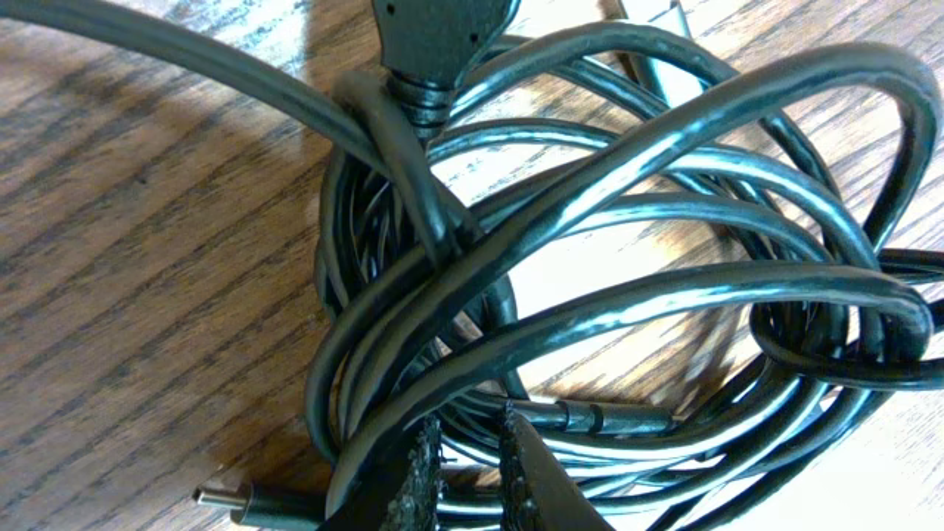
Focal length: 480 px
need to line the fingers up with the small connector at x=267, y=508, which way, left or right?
left
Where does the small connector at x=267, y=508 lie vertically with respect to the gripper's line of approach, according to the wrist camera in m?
down by 0.007
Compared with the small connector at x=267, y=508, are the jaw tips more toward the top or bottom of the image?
top
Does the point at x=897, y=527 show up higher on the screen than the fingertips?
no
